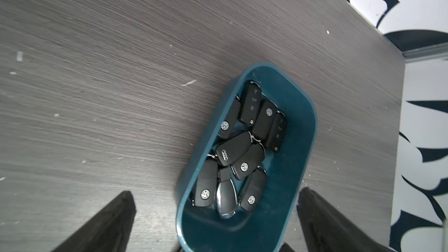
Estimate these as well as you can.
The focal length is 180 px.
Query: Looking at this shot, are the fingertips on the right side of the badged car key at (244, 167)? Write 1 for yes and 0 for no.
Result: 0
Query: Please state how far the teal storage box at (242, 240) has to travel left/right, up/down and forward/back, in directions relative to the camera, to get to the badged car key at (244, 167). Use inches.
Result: 0.2 in right, 4.0 in up, 0.4 in forward
